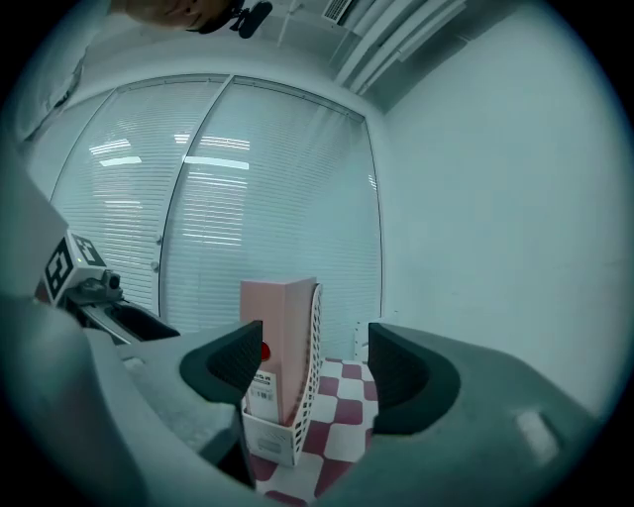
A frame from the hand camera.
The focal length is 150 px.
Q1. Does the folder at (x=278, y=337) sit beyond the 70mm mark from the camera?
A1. Yes

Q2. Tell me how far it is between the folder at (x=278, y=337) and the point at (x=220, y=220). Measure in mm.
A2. Straight line: 586mm.

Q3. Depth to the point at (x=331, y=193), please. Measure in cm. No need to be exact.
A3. I'd estimate 78cm.

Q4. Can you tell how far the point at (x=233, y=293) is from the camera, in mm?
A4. Approximately 552mm.

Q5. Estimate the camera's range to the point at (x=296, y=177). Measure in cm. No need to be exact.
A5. Roughly 72cm from the viewpoint.

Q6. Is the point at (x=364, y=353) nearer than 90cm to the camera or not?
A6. Yes

